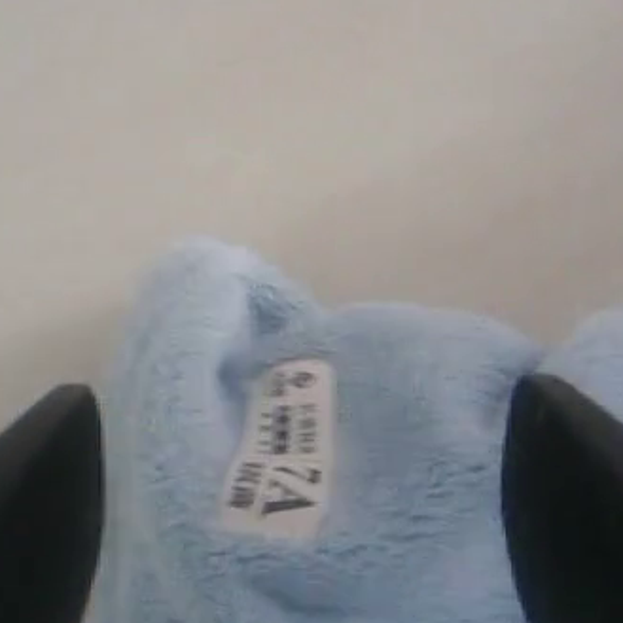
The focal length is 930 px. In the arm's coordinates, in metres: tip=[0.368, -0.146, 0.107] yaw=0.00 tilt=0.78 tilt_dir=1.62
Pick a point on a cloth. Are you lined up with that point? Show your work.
Cloth: pixel (402, 589)
Where the gripper would land if lowered straight down: (328, 545)
Error right in the picture: about 0.013 m
Error up in the picture: about -0.007 m
Picture right, in the arm's axes = (cos(yaw), sin(yaw)) = (cos(0.00), sin(0.00)) = (1.000, 0.000)
Picture up, in the arm's axes = (-sin(yaw), cos(yaw)) = (0.000, 1.000)
Move = error right * picture right + error up * picture up = 0.013 * (1.000, 0.000) + (-0.007) * (0.000, 1.000) = (0.013, -0.007) m
New position = tip + move = (0.368, -0.146) + (0.013, -0.007) = (0.381, -0.153) m
Length of the move = sqrt(0.013^2 + (-0.007)^2) = 0.015 m
Lined up (within 0.02 m)? 0.015 < 0.02, so yes
